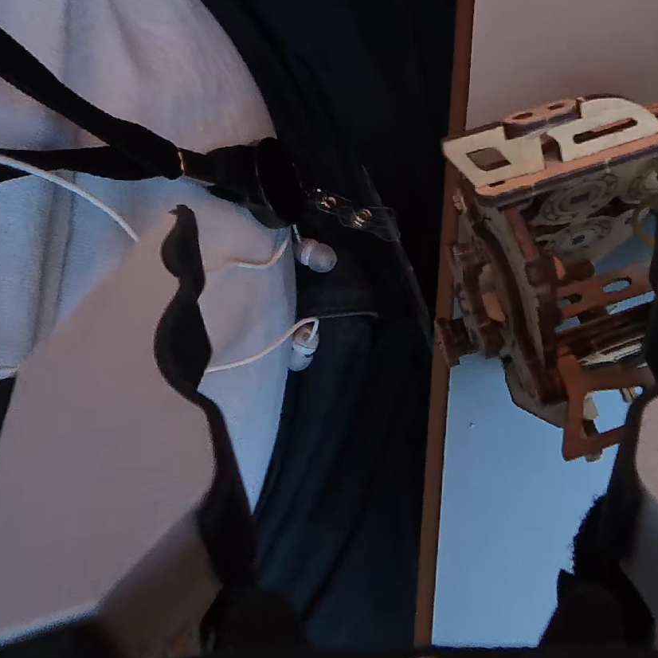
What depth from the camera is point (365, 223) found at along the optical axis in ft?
0.882

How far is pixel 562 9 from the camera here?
0.172 meters

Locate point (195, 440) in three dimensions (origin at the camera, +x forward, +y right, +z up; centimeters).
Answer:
(8.3, -1.5, -1.3)

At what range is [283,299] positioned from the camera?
0.819ft

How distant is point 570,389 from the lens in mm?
125

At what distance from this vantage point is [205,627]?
0.112m

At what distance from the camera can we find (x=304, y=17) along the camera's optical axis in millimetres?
294

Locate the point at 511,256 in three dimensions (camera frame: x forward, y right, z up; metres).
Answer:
(0.122, 0.037, 0.015)

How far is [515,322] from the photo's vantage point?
12.7 cm

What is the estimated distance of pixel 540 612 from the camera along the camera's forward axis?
0.199 meters

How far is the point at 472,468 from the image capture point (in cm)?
19.3

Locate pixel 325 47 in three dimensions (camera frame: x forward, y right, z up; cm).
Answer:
(29.4, 0.0, 13.4)
